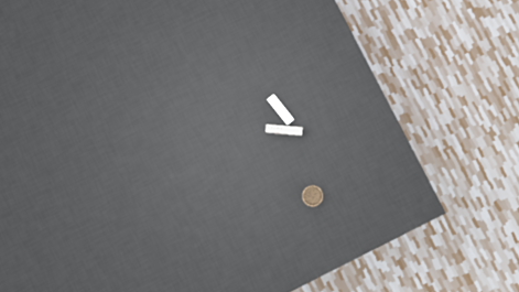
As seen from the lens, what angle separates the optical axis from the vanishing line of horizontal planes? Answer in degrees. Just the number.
85
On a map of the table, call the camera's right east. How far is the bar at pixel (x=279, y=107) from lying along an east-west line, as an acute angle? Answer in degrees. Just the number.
52
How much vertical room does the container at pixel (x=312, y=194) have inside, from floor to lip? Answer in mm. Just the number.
17
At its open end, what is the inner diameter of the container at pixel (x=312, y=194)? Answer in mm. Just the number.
38
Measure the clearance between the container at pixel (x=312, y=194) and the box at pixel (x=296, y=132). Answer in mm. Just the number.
109
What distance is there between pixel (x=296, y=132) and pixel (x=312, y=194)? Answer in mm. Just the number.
142
